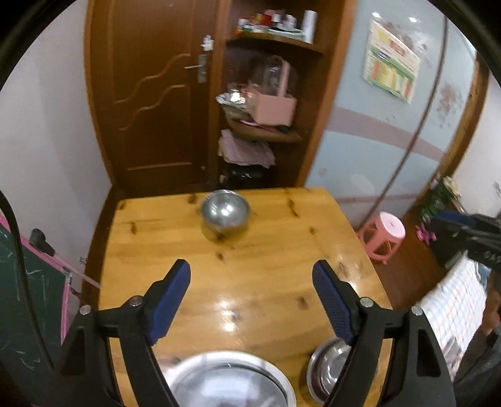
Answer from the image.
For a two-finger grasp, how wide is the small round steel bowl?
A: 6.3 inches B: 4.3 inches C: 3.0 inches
B
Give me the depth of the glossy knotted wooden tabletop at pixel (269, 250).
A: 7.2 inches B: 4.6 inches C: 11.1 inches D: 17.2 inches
D
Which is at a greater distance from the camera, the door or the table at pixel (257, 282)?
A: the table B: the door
B
